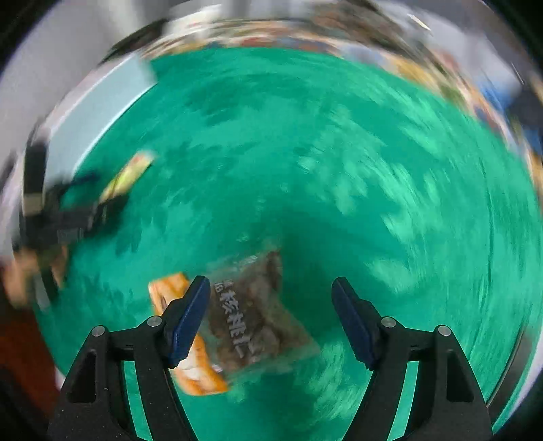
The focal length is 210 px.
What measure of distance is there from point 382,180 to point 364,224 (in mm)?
53

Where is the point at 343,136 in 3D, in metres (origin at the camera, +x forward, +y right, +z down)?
(0.204, 0.082, -0.097)

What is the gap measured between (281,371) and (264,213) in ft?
0.42

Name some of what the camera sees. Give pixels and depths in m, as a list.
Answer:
- walnut packet (250,322): 0.143 m
- rice-cracker packet (127,176): 0.209 m

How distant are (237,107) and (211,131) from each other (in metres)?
0.05

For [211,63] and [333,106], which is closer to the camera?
[333,106]

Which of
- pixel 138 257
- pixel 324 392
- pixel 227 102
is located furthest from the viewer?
pixel 227 102

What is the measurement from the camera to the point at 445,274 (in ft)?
0.44

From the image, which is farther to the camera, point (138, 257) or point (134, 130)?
point (134, 130)

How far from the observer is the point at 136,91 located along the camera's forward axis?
315mm

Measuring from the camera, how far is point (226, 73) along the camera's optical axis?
0.30 metres

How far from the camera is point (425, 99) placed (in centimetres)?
22.9

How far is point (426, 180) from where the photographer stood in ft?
0.56

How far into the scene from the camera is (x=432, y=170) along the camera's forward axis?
17.6 centimetres

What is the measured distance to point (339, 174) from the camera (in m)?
0.18

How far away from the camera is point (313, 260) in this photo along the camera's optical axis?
15.7 cm

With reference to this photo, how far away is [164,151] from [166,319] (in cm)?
22.1

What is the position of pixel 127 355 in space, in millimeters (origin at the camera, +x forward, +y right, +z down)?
(56, -55, 51)
